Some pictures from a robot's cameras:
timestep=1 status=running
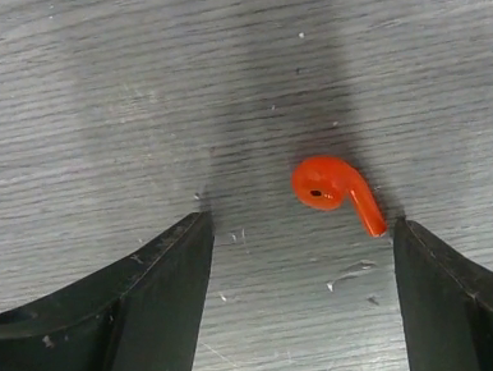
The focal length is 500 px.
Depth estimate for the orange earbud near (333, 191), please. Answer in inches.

5.5 inches

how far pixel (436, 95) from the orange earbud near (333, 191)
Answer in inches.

1.5 inches

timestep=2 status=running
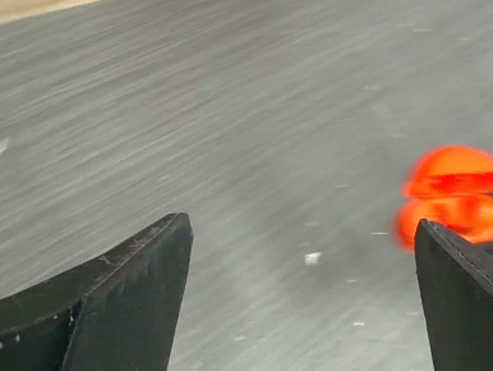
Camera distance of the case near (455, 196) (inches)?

8.1 inches

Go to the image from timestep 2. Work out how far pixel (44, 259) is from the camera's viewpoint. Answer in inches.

14.0 inches

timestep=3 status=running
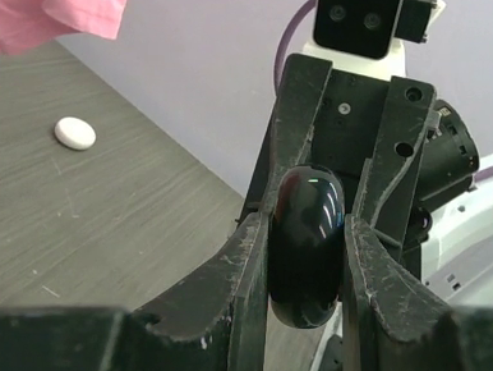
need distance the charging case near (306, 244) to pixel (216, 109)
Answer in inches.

28.4 inches

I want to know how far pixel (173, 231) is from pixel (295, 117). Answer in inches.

17.9 inches

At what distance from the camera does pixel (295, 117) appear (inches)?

8.6 inches

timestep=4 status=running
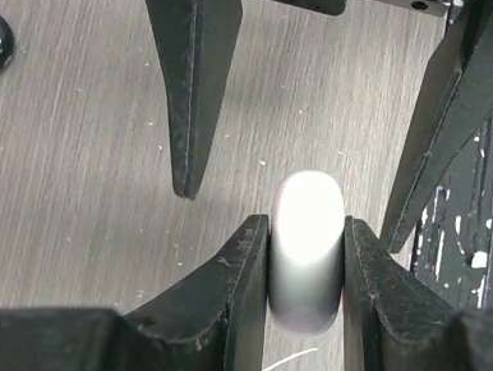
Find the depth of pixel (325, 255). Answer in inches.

5.1 inches

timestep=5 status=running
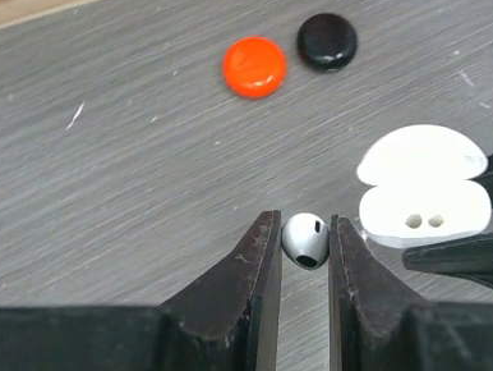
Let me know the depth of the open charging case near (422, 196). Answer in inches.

7.1 inches

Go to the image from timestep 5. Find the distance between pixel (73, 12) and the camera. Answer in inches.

17.0 inches

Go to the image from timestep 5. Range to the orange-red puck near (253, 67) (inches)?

15.0 inches

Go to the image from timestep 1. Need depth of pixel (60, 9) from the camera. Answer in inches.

5.3 inches

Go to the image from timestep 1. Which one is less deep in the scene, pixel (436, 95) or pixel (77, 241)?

Pixel (436, 95)

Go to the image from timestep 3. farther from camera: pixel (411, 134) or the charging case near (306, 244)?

Pixel (411, 134)

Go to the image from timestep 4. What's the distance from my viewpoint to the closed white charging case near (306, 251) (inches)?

5.1 inches

